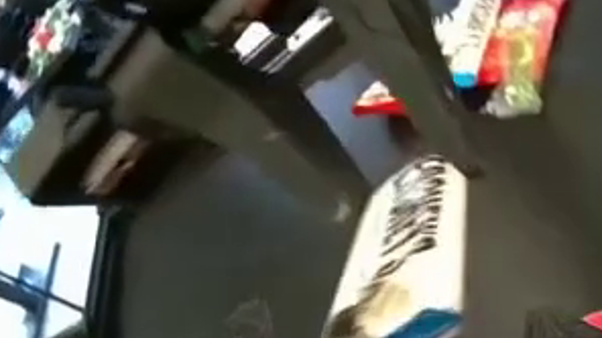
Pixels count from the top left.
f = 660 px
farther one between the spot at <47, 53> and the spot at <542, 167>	The spot at <47, 53>.
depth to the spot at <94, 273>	658 millimetres.
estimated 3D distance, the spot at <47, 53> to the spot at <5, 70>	344 millimetres.
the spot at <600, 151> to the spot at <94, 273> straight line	497 millimetres.
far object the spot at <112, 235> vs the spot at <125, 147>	The spot at <112, 235>.
